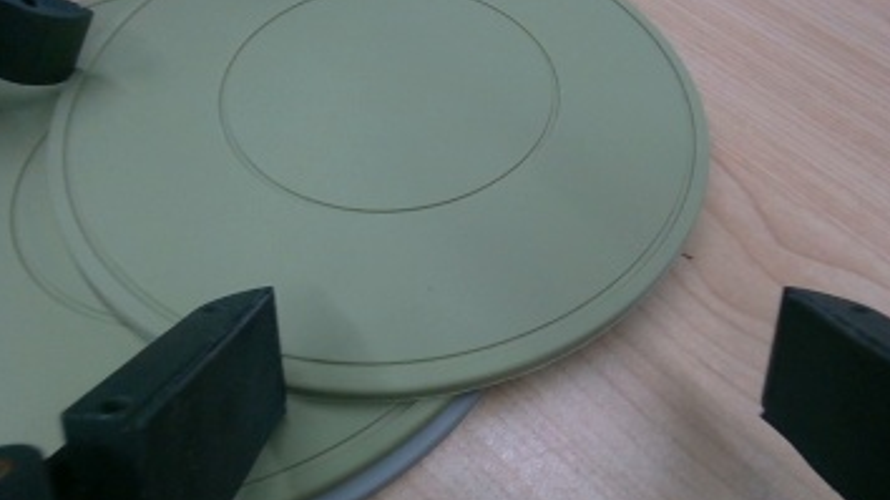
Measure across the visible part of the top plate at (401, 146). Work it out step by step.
True size ≈ 14.5 cm
Opposite edges: (54, 184), (702, 184)
Apparent size = 702 - 54 = 648 px
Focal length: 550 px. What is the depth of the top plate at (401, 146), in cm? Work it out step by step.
Depth = focal length * true size / apparent size = 550 * 14.5 / 648 = 12.3 cm
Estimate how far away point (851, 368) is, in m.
0.071
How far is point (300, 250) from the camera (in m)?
0.110
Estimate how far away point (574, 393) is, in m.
0.115
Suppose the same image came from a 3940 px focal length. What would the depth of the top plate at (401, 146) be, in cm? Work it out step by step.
Depth = focal length * true size / apparent size = 3940 * 14.5 / 648 = 88.2 cm
